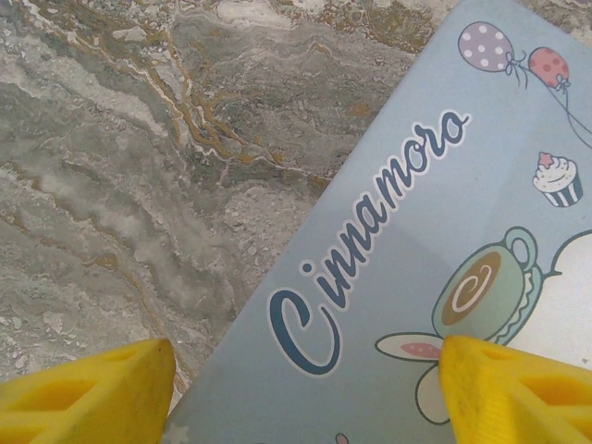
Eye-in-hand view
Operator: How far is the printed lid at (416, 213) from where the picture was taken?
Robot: 9.9cm.
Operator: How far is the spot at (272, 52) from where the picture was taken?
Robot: 18.4cm.
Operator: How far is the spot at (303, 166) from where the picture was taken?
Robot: 17.6cm.
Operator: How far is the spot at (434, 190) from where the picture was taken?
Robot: 10.1cm.
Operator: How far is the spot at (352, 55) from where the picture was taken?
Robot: 18.6cm.
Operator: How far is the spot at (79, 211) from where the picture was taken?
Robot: 16.7cm.
